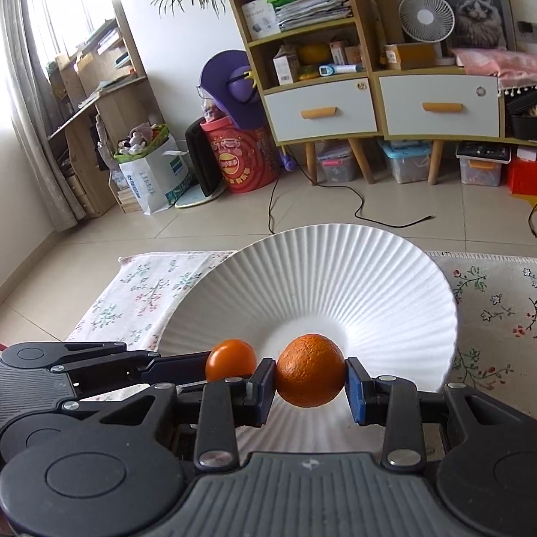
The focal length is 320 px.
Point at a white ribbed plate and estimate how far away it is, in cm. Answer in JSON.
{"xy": [355, 285], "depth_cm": 24.0}
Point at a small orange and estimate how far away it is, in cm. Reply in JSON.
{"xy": [310, 366], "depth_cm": 12.5}
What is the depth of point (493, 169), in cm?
86.7
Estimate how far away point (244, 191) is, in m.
1.285
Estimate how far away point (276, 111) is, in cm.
95.4
